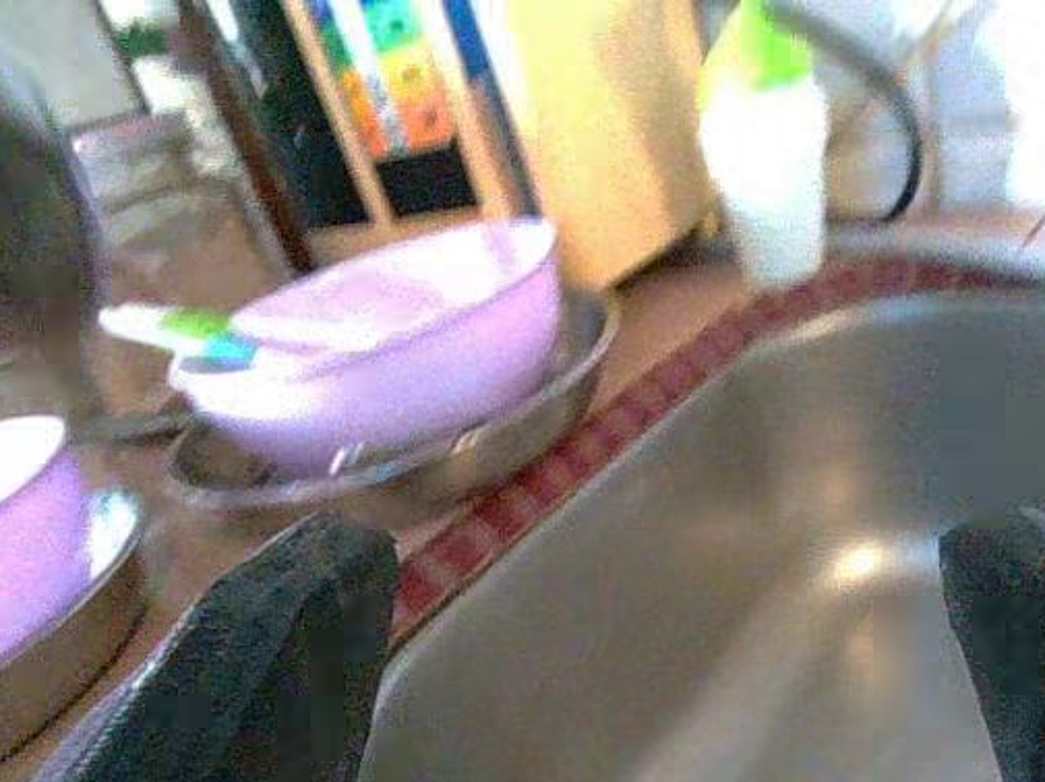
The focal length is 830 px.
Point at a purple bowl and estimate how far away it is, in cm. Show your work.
Location: (445, 381)
Edge pixels: (198, 409), (559, 296)
Size in the image = sqrt((559 - 198)^2 + (409 - 296)^2) = 378 px
True size ≈ 12.6 cm
Distance = focal length * true size / size in the image = 830 * 12.6 / 378 = 27.7 cm
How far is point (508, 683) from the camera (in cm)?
27.3
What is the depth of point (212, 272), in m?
0.418
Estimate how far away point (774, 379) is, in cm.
36.2
